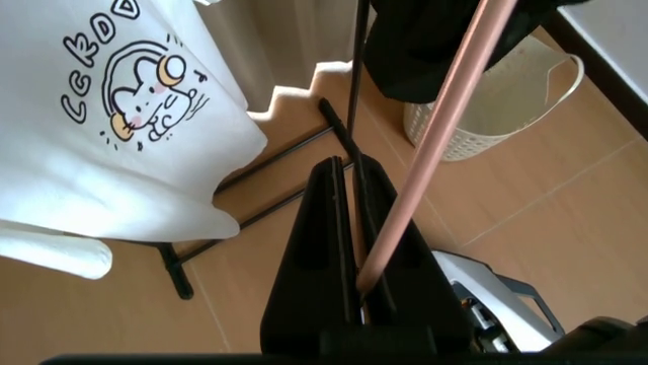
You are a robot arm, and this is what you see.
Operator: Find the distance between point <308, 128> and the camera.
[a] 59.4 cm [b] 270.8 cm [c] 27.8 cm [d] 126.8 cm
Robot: [d]
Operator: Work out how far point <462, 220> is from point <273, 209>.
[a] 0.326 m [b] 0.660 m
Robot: [b]
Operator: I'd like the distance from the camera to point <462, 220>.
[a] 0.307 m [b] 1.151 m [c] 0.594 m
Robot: [b]
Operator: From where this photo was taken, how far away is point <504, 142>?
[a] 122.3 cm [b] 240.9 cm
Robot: [a]
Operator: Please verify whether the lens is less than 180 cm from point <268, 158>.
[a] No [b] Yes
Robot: [b]
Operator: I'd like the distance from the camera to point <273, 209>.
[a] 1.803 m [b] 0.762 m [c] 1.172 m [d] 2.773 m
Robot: [c]
